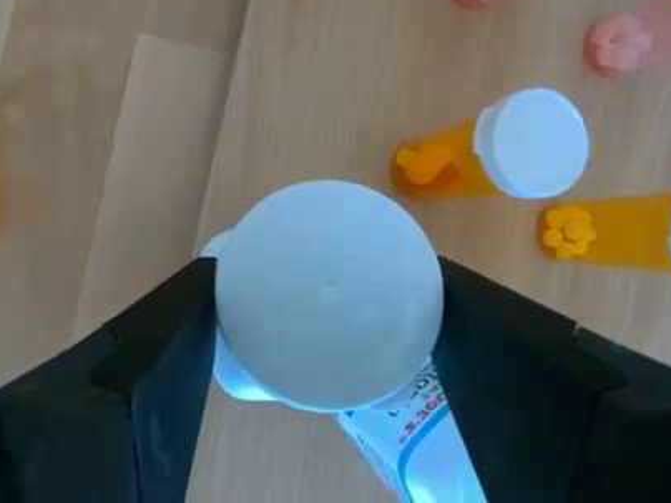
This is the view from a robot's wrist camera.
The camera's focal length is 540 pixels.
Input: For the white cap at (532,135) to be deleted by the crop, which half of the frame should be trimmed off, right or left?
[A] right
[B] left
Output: A
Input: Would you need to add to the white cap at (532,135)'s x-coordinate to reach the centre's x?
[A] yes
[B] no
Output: B
